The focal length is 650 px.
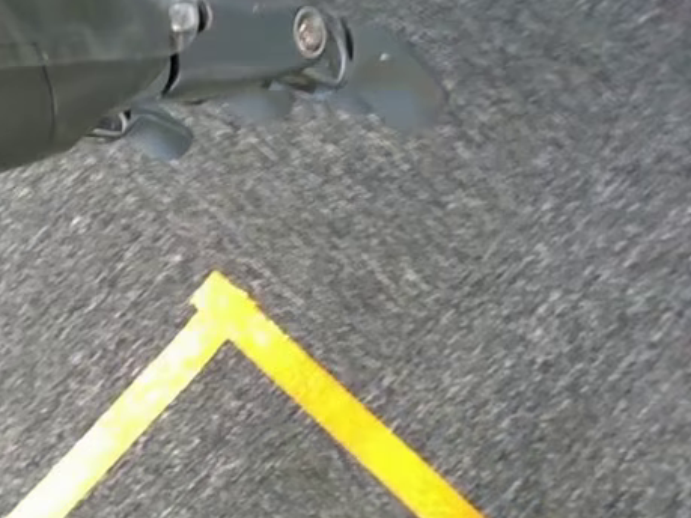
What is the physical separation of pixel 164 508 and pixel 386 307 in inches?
12.79

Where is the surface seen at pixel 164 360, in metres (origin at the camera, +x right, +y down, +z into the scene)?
(-0.198, 0.111, 0.688)

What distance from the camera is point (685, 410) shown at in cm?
77.1

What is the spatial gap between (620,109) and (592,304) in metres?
0.24

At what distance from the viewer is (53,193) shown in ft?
2.33

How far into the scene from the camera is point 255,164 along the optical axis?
0.76 m

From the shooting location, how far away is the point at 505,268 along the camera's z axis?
2.568ft

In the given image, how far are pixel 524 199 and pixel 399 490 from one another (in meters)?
0.36

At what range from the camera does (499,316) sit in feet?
2.52

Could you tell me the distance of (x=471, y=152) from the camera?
809 mm

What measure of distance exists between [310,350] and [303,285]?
7.4 centimetres

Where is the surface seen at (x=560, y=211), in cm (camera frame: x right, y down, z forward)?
(24.4, -5.4, 80.9)

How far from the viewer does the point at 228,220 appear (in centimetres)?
73.9

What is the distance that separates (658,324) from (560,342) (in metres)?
0.11

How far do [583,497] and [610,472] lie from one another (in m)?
0.04

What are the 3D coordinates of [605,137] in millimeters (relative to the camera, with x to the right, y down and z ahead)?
(299, -142, 829)

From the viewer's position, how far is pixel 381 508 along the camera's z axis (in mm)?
696

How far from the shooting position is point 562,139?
82.7 centimetres
